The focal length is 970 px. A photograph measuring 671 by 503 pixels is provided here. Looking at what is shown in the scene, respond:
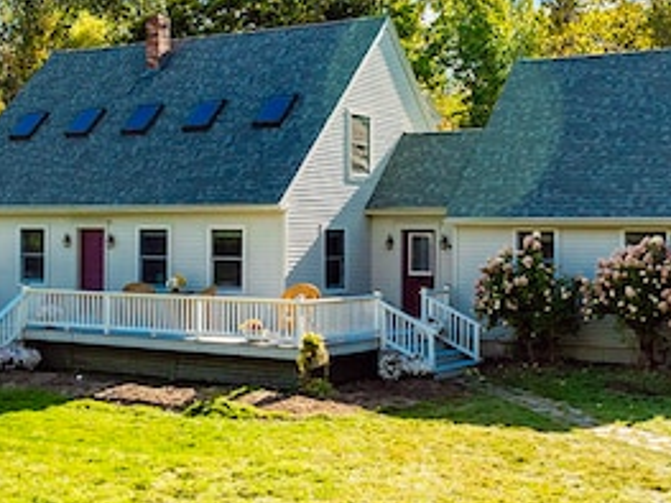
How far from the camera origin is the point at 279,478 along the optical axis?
32.6ft

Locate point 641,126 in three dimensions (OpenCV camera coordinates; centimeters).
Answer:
(585, -240, 1862)

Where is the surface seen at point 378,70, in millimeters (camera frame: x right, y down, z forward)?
(938, -3952, 21073)

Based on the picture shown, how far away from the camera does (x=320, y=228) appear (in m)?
18.8

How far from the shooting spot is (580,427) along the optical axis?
1250 cm

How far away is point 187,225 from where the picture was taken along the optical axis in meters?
18.6

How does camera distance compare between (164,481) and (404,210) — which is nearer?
(164,481)

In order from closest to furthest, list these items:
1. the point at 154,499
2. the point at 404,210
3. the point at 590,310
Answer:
the point at 154,499 → the point at 590,310 → the point at 404,210

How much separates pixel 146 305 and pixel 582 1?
25723mm

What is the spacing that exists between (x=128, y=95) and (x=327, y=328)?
9.40 m

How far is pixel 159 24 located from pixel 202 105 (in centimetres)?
328

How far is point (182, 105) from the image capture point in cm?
2096

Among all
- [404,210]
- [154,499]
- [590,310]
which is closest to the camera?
[154,499]

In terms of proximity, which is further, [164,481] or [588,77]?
[588,77]

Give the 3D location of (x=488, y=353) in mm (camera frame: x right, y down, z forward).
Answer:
(2862, 1908, 18239)

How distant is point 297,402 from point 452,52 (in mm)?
23761

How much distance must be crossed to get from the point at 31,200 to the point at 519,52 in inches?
821

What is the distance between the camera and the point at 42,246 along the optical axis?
20.5 meters

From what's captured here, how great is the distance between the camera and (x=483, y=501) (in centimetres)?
913

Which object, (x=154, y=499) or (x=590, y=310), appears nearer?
(x=154, y=499)

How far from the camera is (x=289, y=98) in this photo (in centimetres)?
1972

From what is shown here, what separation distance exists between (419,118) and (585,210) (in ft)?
20.8

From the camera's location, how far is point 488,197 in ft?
61.3
